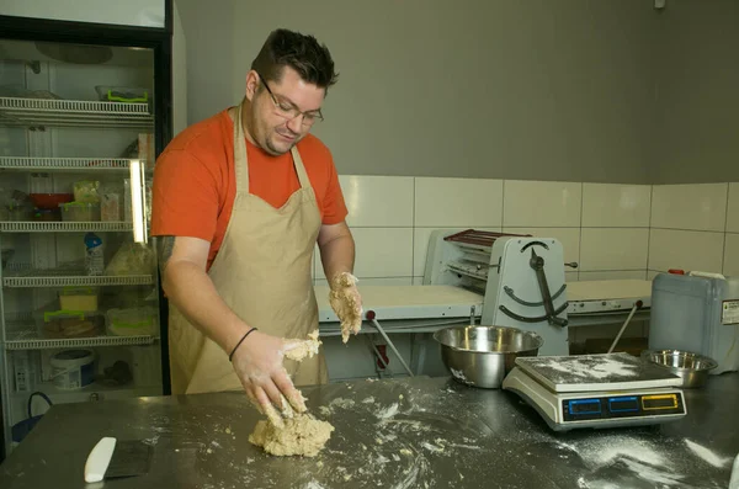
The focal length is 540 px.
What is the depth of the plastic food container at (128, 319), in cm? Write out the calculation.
Opposite edges: (105, 322), (157, 320)
Actual size ~ 26.7 cm
Apparent size = sqrt((157 - 105)**2 + (322 - 320)**2) = 52 px
Depth = focal length * actual size / apparent size = 540 * 26.7 / 52 = 277.3 cm
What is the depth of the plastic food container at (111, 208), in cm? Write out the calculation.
Opposite edges: (111, 192), (111, 222)
Actual size ~ 14.7 cm
Apparent size = 222 - 192 = 30 px
Depth = focal length * actual size / apparent size = 540 * 14.7 / 30 = 264.6 cm
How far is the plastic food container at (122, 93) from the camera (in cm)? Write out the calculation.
Opposite edges: (96, 92), (149, 96)
Actual size ~ 25.7 cm
Apparent size = sqrt((149 - 96)**2 + (96 - 92)**2) = 53 px
Depth = focal length * actual size / apparent size = 540 * 25.7 / 53 = 261.8 cm
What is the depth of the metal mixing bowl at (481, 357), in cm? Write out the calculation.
Opposite edges: (433, 337), (542, 341)
Actual size ~ 31.9 cm
Apparent size = sqrt((542 - 433)**2 + (341 - 337)**2) = 109 px
Depth = focal length * actual size / apparent size = 540 * 31.9 / 109 = 158.0 cm
